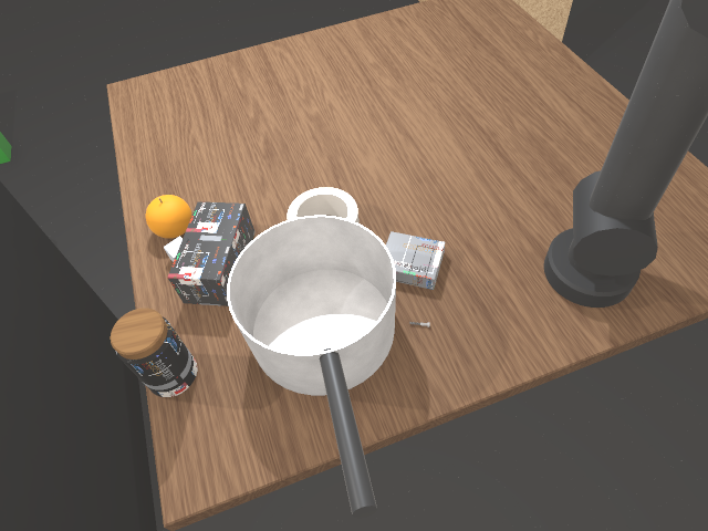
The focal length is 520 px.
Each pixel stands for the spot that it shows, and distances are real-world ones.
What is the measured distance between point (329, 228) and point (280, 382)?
20.6 centimetres

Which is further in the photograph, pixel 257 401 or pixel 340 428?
pixel 257 401

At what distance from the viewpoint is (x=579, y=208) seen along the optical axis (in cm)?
64.0

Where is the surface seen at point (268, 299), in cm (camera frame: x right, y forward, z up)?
(-12.1, 73.4, -4.8)

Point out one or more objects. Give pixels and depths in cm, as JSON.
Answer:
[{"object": "box", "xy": [210, 252], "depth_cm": 71.2}, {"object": "jar", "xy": [154, 352], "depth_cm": 57.9}, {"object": "pot", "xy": [318, 310], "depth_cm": 71.8}]

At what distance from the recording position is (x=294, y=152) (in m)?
0.921

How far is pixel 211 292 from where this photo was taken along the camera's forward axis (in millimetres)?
711

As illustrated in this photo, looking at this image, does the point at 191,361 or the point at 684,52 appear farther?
the point at 191,361

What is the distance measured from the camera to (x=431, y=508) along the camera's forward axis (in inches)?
54.57

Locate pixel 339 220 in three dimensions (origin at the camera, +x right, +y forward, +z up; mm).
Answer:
(-19, 669, 57)

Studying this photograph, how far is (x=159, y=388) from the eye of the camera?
63.3cm

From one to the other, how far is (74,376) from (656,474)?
150.6 cm

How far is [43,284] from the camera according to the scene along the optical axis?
122.1cm

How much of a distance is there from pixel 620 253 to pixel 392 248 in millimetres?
290

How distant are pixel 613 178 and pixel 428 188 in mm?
326

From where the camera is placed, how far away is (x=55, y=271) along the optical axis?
4.316 ft

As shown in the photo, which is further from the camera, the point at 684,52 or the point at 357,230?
the point at 357,230

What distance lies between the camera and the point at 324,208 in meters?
0.814
